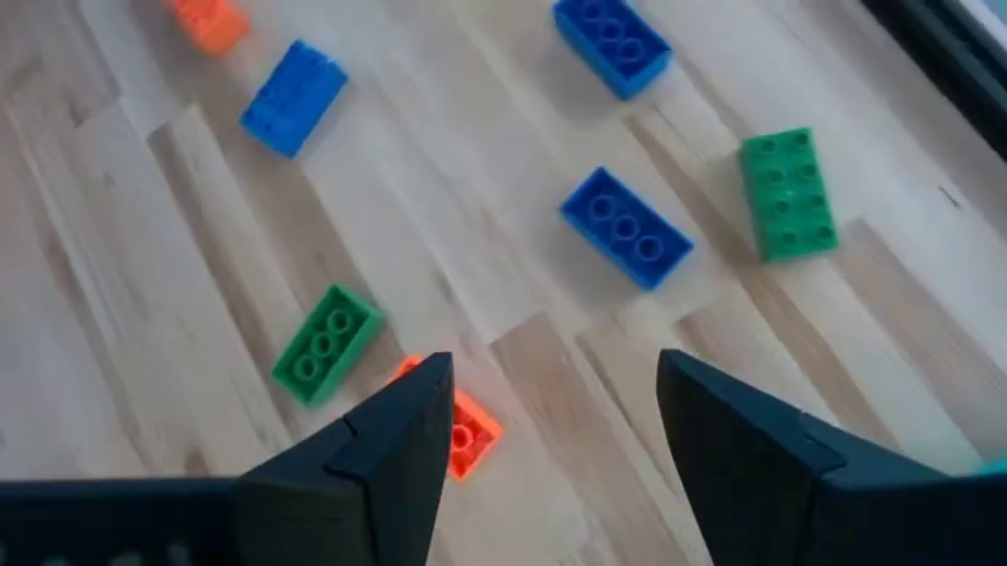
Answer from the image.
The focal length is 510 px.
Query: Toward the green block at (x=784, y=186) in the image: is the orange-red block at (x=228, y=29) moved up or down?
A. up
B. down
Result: B
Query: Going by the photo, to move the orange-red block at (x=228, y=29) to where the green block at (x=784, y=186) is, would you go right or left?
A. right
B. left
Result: A
